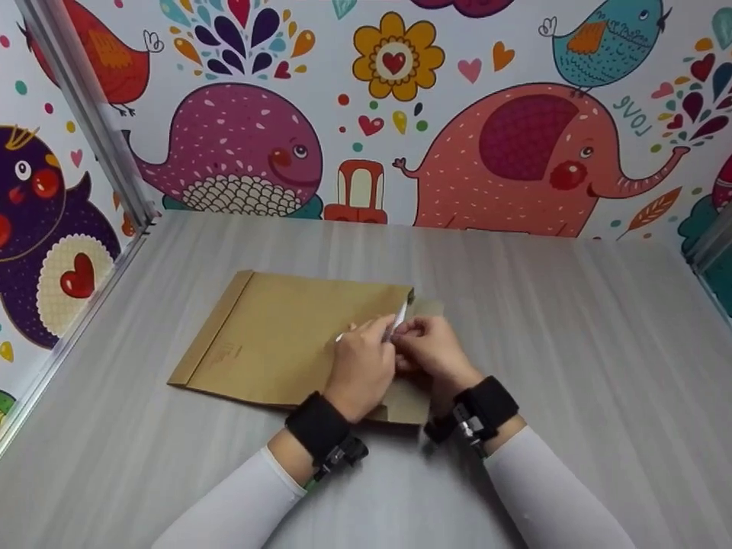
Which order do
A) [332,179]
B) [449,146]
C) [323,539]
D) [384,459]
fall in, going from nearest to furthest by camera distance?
[323,539], [384,459], [449,146], [332,179]

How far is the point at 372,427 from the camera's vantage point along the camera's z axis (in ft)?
1.86

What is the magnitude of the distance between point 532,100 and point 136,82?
670 millimetres

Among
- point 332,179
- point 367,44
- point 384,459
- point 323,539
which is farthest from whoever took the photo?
point 332,179

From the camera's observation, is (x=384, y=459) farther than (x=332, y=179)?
No

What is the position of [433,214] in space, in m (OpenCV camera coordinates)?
(0.141, -0.126, 0.828)

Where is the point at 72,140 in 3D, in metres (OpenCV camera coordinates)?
(-0.514, -0.234, 0.693)

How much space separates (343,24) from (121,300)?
0.59 meters

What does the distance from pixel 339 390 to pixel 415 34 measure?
523mm

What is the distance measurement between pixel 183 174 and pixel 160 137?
8.3cm

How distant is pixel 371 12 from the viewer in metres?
0.58

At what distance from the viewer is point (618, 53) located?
589 mm

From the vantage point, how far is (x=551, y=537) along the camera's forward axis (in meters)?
0.43

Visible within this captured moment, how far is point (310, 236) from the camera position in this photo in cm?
82.9

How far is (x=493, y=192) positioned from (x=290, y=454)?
0.60m

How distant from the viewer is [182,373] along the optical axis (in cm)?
60.7

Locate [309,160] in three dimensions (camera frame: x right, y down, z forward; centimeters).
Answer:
(-10.8, -21.9, 76.2)

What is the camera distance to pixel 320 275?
754 millimetres

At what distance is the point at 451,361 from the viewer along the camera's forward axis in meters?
0.51

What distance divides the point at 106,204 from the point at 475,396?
77.2 cm

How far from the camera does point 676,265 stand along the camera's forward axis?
80.4 centimetres

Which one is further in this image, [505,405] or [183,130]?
[183,130]
